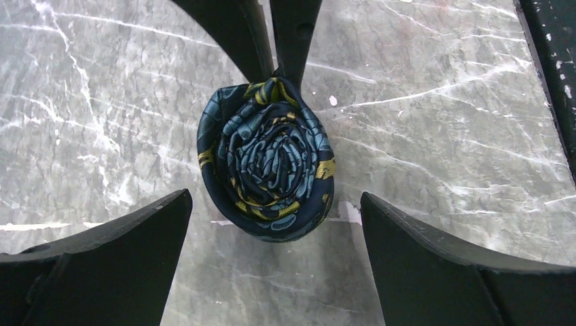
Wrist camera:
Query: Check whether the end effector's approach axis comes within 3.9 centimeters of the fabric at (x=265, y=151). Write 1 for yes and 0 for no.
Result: 1
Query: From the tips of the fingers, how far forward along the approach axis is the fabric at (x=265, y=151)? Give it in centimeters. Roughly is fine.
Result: 2 centimeters
